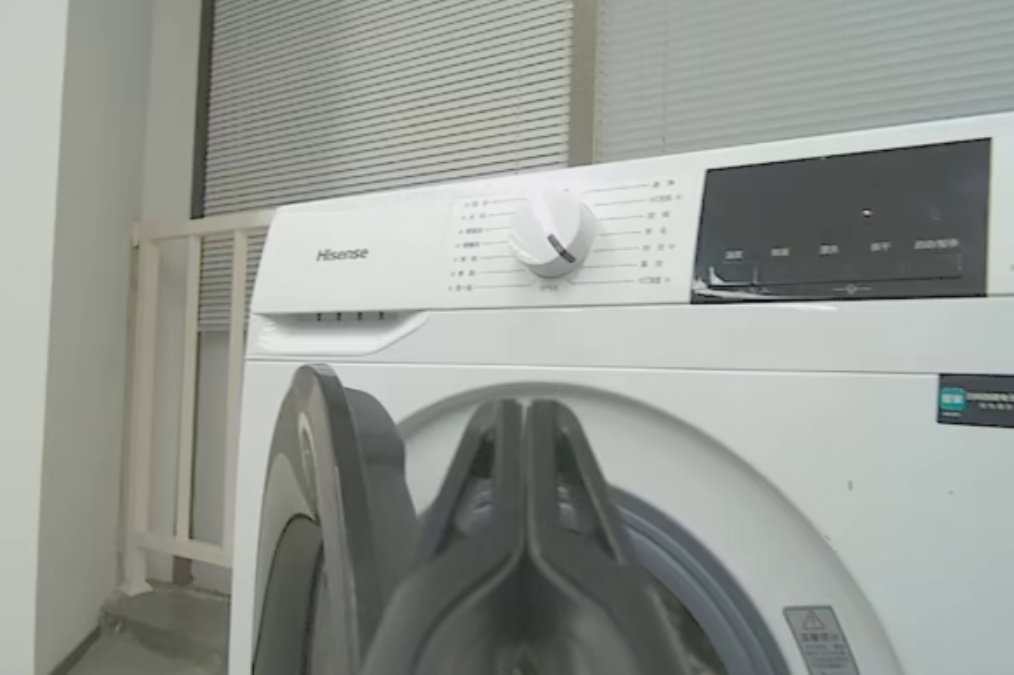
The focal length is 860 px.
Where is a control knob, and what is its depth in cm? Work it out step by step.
Position in the image: (550, 233)
Edges: (526, 267), (582, 201)
Span in pixels = √((582 - 526)² + (267 - 201)²) = 87 px
Real span ≈ 5.4 cm
Distance from the camera = focal length × real span / span in pixels = 860 × 5.4 / 87 = 53.4 cm
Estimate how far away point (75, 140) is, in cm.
173.9
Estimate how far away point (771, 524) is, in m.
0.443
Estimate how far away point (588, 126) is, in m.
1.385
